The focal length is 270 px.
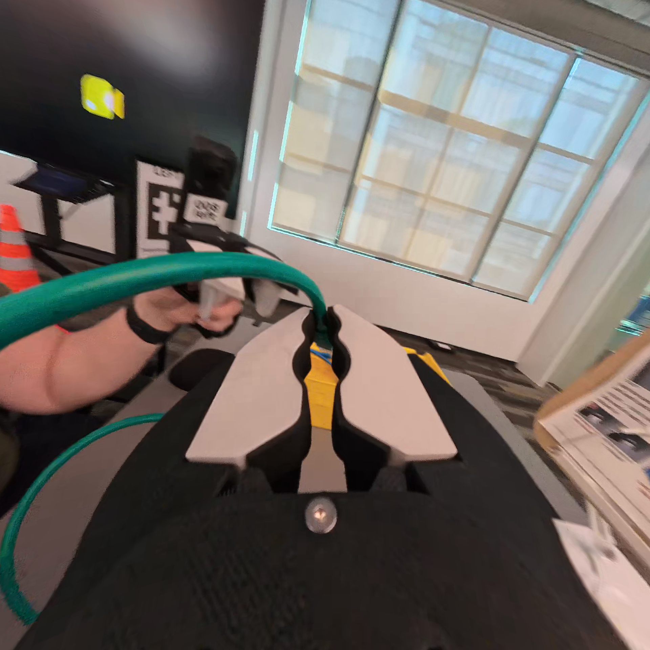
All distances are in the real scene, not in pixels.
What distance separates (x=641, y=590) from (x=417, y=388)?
561 millimetres

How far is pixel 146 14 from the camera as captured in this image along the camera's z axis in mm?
1097

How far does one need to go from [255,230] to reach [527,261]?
2910 mm

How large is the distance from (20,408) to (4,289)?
6.36 inches

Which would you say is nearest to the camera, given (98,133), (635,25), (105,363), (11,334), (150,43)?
(11,334)

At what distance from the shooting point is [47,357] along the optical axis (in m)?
0.37

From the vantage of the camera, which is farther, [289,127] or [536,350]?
[536,350]

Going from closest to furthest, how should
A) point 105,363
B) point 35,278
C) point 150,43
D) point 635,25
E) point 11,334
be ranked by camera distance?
point 11,334, point 105,363, point 150,43, point 35,278, point 635,25

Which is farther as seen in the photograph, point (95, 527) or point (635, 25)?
point (635, 25)

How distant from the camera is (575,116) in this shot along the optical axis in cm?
245.2

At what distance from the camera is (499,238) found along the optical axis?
2846mm

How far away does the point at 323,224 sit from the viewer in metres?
2.84

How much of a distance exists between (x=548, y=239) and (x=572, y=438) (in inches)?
132.63

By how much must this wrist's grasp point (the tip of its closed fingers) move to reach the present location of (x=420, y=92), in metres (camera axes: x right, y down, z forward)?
(0.847, -2.049, 2.267)

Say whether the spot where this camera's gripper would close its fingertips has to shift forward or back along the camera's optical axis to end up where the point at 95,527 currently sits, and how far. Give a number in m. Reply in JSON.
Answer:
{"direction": "back", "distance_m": 0.093}

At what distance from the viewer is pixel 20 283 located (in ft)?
4.42

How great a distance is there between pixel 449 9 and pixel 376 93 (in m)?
0.77

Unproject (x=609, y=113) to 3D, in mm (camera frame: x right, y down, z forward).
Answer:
(2543, -1889, 2440)

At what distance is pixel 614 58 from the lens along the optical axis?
2.23 m

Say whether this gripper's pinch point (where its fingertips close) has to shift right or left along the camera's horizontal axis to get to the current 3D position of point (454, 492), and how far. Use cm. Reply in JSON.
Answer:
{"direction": "right", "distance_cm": 2.9}

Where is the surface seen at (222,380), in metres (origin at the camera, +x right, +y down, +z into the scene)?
(-0.032, 0.017, 0.085)

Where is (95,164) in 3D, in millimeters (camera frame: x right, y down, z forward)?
(-1114, -782, 1325)

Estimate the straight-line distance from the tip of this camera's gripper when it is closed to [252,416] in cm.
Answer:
8.0

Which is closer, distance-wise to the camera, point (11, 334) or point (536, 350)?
point (11, 334)

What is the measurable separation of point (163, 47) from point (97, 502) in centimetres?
164.5

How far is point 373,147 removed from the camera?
2.58 meters

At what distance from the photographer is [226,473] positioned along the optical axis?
0.06 metres
